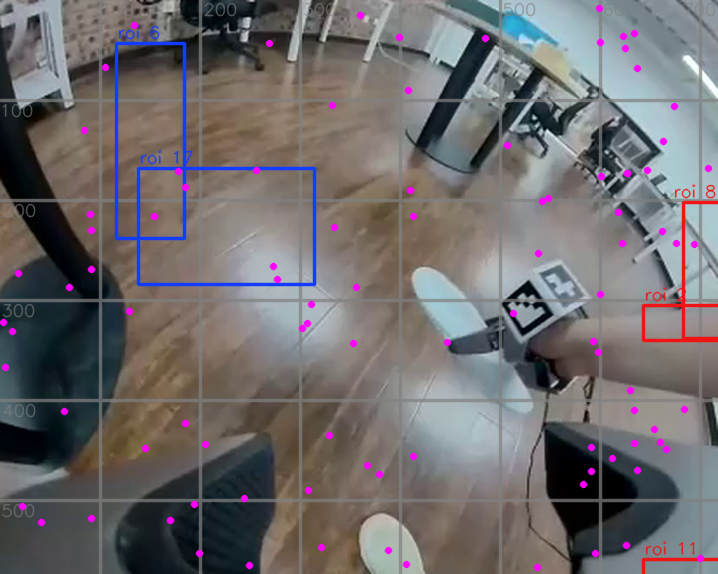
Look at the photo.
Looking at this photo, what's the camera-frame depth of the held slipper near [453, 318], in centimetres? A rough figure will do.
43 centimetres
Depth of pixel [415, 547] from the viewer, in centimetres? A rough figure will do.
44 centimetres
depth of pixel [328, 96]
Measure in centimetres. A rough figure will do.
164 centimetres
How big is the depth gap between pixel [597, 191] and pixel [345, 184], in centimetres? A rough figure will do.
224 centimetres
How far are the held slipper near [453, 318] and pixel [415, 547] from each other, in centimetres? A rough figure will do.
56 centimetres
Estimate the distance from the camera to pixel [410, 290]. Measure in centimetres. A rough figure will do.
87 centimetres
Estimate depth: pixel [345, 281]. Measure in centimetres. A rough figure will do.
82 centimetres
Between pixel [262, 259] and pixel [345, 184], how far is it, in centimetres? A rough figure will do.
52 centimetres
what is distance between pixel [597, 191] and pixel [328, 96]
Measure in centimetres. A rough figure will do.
469 centimetres
